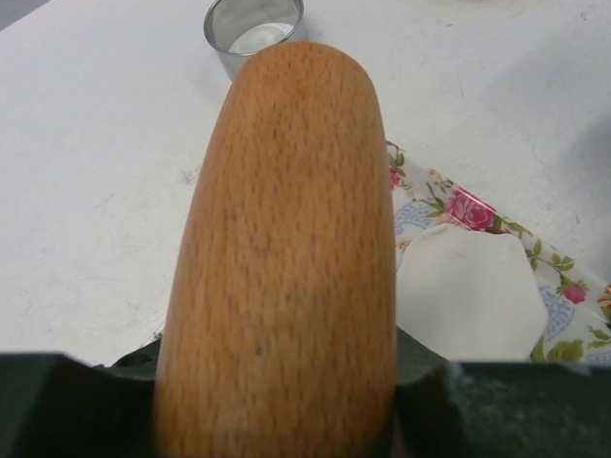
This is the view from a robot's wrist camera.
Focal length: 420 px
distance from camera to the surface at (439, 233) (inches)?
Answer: Somewhere near 9.3 in.
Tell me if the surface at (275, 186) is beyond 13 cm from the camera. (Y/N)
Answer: N
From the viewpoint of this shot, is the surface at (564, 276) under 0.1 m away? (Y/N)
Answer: N
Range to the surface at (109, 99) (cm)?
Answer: The depth is 33.0 cm.
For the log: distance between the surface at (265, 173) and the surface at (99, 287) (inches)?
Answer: It comes to 9.4 in.
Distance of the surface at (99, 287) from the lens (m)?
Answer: 0.268 m.
